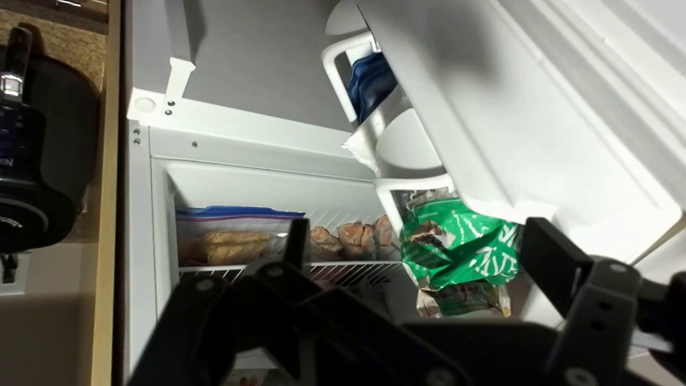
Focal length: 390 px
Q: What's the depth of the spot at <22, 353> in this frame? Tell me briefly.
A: Depth: 0.962 meters.
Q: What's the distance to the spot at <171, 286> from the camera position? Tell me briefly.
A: About 0.510 meters from the camera.
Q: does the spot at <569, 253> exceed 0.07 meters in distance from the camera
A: Yes
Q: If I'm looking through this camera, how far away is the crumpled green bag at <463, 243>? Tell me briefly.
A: Somewhere near 0.347 meters.
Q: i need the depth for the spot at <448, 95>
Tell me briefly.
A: 0.297 meters, roughly.
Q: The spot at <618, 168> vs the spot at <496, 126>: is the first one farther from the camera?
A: No
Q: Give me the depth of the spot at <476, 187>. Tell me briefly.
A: Around 0.263 meters.
